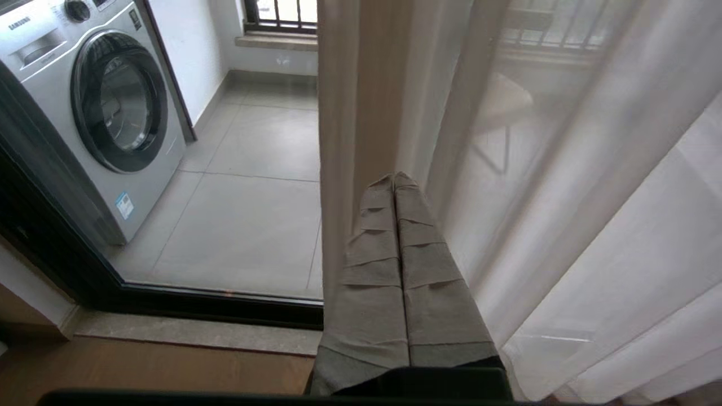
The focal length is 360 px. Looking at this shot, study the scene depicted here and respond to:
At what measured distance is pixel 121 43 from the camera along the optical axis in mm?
1024

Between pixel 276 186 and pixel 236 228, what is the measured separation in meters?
0.223

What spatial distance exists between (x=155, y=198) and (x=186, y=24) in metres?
0.670

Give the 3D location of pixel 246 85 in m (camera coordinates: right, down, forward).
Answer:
(-0.559, -0.585, 1.759)

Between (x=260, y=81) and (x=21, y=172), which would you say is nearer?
(x=21, y=172)

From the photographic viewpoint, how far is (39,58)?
0.808 meters

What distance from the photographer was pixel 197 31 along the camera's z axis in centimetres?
145.6

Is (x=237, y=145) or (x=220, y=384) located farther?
(x=237, y=145)

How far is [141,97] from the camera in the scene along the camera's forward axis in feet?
3.777

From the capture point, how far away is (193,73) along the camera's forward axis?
4.776 ft

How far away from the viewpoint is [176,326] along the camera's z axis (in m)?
1.057

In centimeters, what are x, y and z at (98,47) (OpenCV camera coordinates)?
(-69.5, -42.1, 95.5)

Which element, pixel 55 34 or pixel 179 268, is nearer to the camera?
pixel 55 34

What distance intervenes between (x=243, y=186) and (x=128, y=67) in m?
0.524

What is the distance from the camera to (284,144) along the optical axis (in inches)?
60.66

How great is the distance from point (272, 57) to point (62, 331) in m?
1.321

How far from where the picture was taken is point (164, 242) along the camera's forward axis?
4.064 ft
